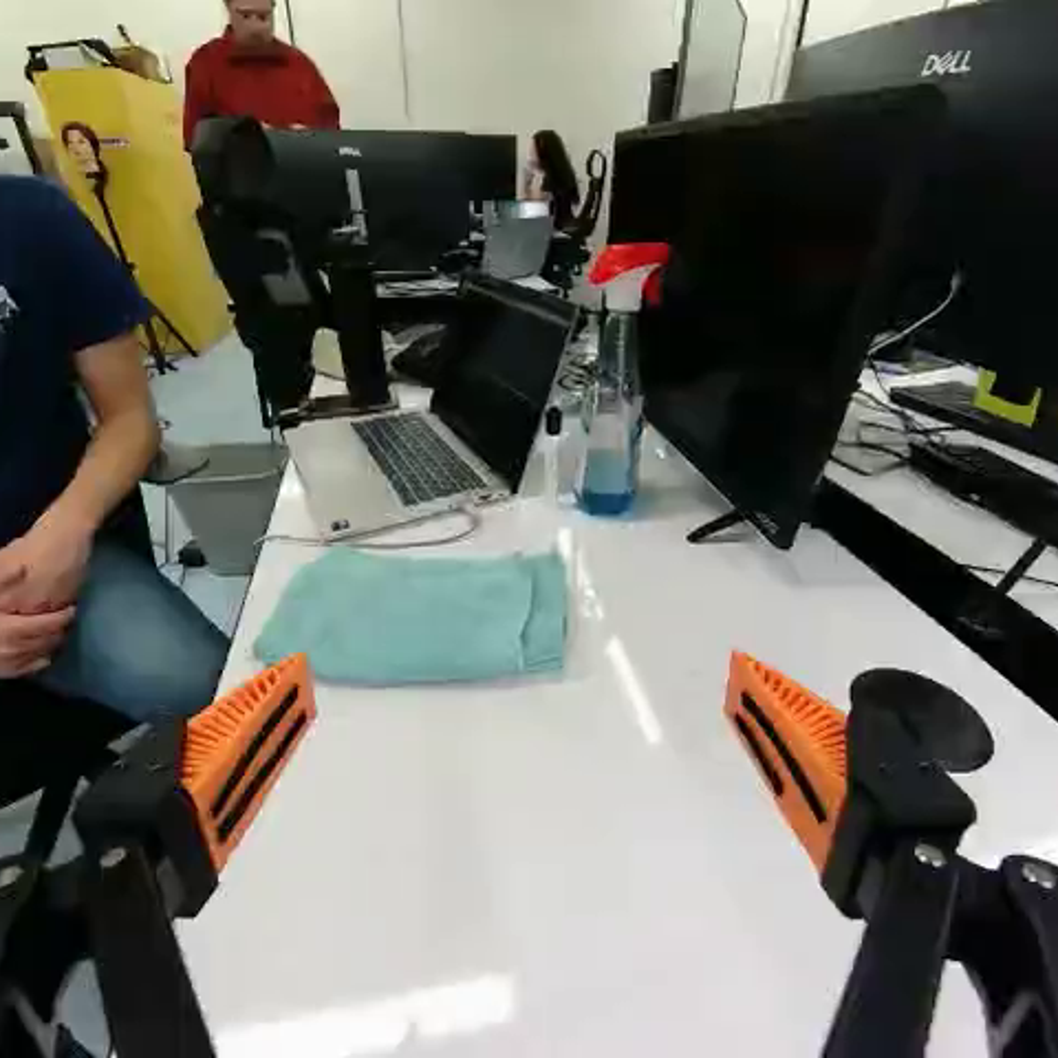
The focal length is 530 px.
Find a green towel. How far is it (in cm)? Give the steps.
Pixel: (422, 618)
Edges: (270, 616), (567, 619)
Apparent size = √((567 - 270)² + (619 - 616)²) = 297 px
Real size ≈ 24.0 cm
Distance from the camera = focal length · real size / apparent size = 530 · 24.0 / 297 = 42.8 cm
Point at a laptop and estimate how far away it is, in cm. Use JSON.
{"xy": [428, 430], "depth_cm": 75.6}
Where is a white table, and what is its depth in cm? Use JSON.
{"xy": [545, 904], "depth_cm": 26.9}
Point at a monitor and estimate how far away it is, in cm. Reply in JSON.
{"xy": [757, 320], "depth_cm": 46.8}
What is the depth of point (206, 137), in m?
1.113
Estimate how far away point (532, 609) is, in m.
0.427
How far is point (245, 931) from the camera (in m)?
0.257
